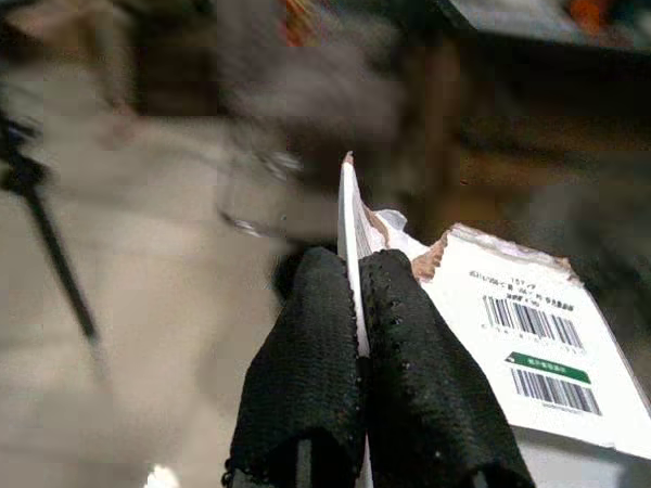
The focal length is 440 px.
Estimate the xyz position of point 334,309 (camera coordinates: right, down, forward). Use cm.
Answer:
(0.1, 1.0, 7.0)

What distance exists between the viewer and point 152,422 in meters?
0.867

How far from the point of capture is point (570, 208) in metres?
0.904

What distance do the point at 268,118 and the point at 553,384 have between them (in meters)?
1.041

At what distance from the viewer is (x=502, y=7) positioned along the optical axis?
845 millimetres

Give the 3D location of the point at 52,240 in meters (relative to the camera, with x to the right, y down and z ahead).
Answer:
(-0.496, -0.007, 0.789)

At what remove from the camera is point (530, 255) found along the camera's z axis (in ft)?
0.519

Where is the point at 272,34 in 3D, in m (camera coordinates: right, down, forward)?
(-0.121, -0.478, 0.987)

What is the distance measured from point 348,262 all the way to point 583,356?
8.8 cm

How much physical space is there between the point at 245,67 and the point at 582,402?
1037mm

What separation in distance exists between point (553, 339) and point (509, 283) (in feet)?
0.070

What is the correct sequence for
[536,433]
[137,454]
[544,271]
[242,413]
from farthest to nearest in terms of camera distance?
[137,454]
[544,271]
[536,433]
[242,413]

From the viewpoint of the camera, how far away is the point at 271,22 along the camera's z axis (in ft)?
3.177

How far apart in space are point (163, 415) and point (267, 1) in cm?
89.6

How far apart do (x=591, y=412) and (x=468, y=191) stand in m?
0.837

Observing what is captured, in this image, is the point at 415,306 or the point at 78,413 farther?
the point at 78,413

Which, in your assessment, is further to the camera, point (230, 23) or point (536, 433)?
point (230, 23)

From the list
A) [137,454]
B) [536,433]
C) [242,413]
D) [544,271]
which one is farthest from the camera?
[137,454]

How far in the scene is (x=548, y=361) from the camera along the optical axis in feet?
0.417

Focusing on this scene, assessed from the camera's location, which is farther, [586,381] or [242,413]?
[586,381]

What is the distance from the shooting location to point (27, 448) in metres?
0.818

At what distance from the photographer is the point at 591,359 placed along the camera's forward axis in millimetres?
133

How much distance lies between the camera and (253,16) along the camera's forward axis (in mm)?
939
